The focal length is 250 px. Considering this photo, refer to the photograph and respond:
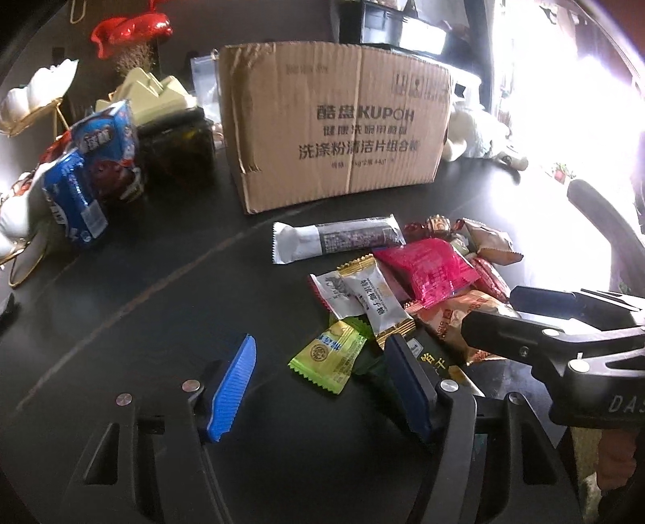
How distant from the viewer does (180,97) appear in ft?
0.93

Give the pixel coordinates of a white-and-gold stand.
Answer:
[28, 120]

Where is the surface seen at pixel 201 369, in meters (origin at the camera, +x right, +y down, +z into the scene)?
(-0.070, 0.056, 0.126)

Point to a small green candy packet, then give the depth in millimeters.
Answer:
[329,357], 127 millimeters

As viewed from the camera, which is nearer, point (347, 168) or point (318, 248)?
point (318, 248)

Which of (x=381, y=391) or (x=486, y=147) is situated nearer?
(x=381, y=391)

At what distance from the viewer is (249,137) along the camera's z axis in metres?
0.16

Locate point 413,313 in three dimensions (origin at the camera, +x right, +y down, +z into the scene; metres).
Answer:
(0.057, 0.024, 0.144)

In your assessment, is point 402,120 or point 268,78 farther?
point 402,120

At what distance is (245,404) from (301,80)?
21.1 cm

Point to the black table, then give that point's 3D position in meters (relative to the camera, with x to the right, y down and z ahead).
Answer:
(141, 290), at (-0.142, 0.013, 0.161)

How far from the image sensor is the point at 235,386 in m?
0.08

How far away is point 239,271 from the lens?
17.8 centimetres

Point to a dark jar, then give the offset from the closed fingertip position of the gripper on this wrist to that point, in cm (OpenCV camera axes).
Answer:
(177, 145), offset (-19.0, -20.7, 13.0)

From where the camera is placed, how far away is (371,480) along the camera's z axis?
0.294ft

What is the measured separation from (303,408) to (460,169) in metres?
0.41

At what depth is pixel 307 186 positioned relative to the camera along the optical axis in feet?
0.70

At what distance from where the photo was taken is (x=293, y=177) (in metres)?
0.20

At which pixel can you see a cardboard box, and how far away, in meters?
[335, 129], 0.180 meters

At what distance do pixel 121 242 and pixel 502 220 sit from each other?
0.45 meters

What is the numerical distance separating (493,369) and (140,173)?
0.43 m

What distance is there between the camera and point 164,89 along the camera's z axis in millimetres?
264
